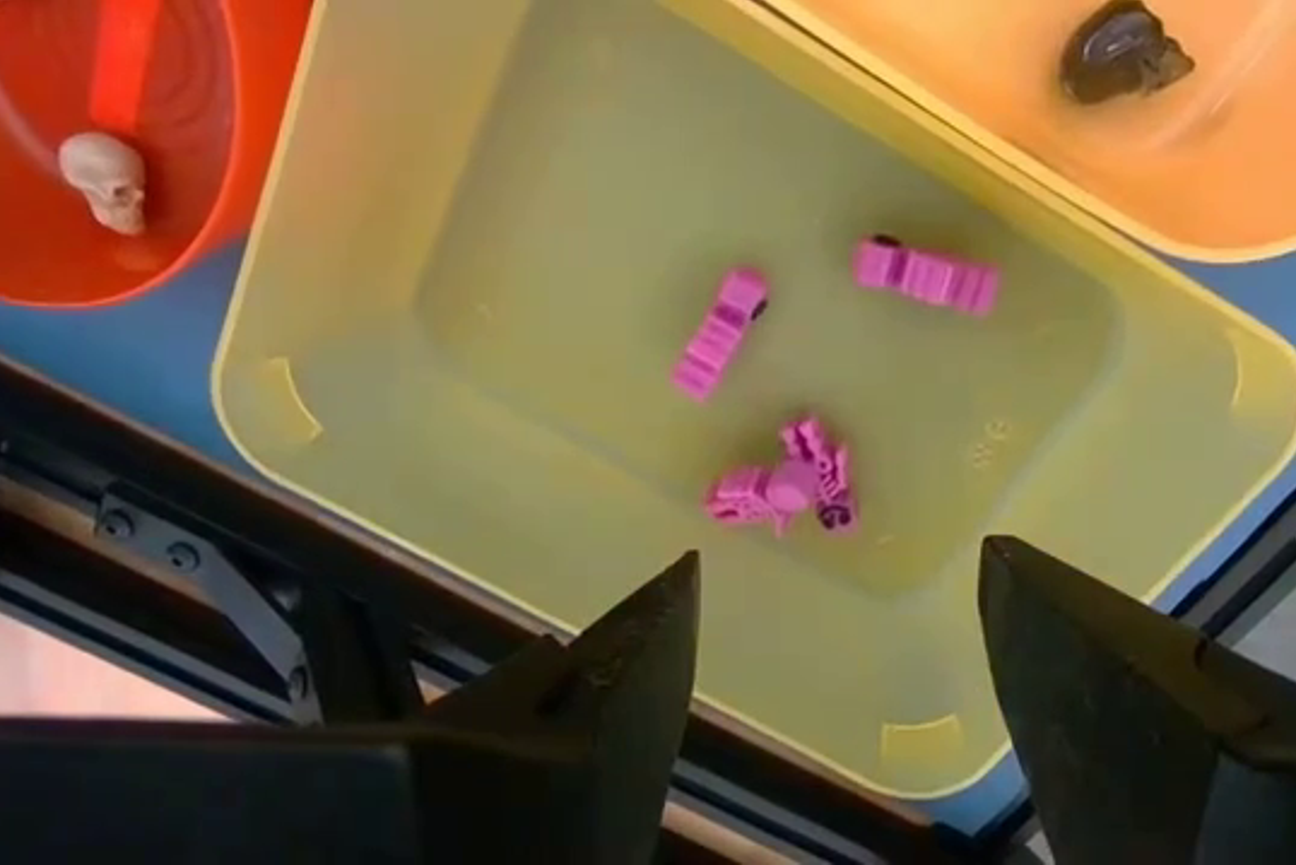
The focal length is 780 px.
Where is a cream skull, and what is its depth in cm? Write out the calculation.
Pixel: (99, 177)
Endpoints: (86, 199), (140, 158)
Apparent size = sqrt((140 - 86)^2 + (199 - 158)^2) = 68 px
True size ≈ 1.6 cm
Depth = focal length * true size / apparent size = 780 * 1.6 / 68 = 18.4 cm
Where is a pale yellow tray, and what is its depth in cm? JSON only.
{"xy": [1104, 381], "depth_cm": 20.1}
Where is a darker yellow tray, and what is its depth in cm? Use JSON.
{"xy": [1275, 165], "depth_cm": 15.0}
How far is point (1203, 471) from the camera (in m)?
0.155
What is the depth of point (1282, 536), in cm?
22.0
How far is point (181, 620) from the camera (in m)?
0.252
